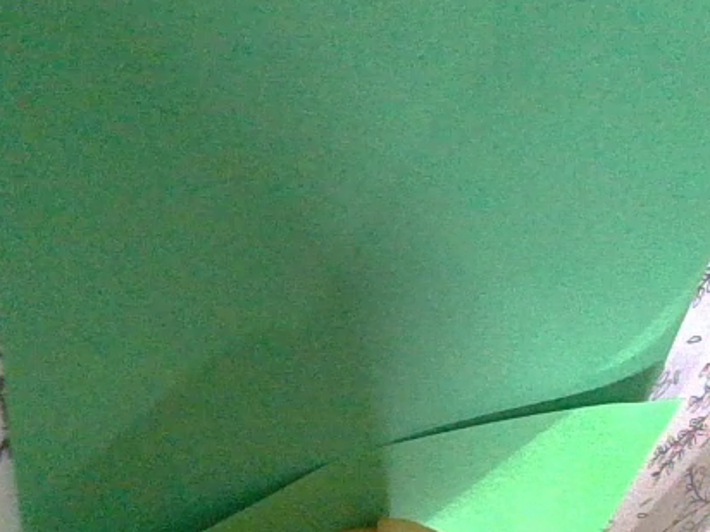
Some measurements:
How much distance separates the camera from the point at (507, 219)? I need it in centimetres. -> 7.9
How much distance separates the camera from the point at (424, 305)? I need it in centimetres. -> 7.7
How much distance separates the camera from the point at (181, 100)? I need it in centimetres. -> 5.2
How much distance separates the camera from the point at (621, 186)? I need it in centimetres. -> 8.8
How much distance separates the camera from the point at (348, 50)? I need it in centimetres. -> 5.9
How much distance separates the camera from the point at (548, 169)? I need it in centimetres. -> 7.9
